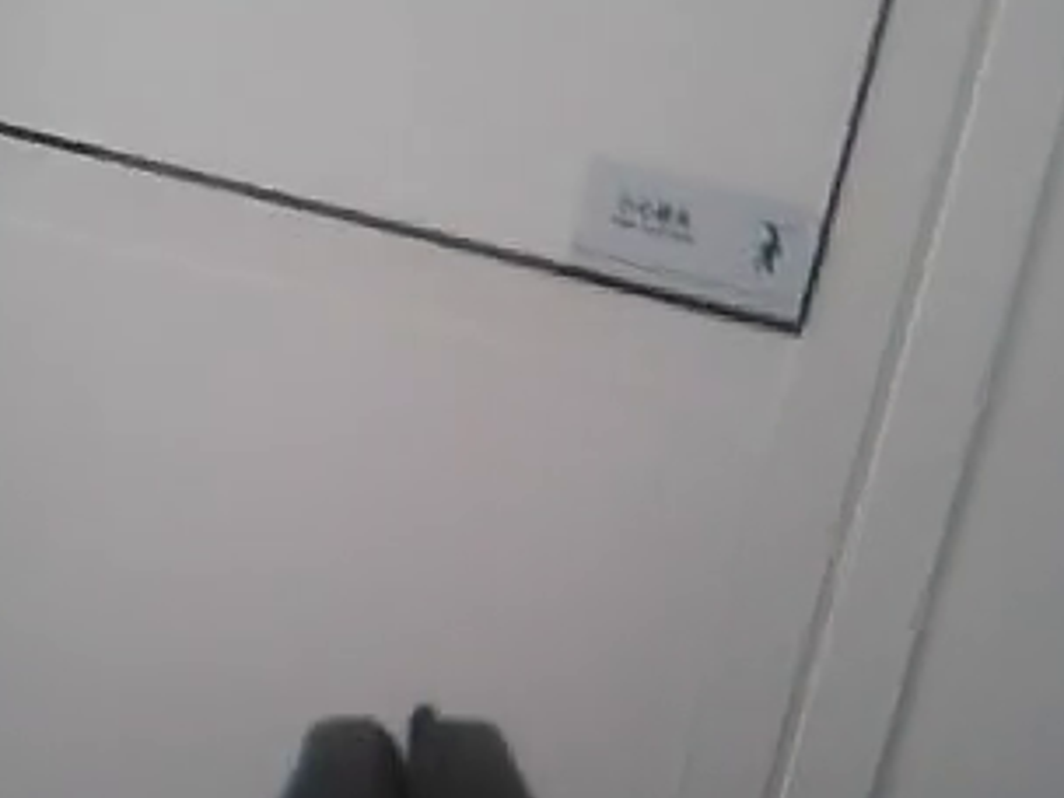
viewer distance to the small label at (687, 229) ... 114.3 centimeters
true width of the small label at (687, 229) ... 7.4 centimeters
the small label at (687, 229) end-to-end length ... 15.6 centimeters
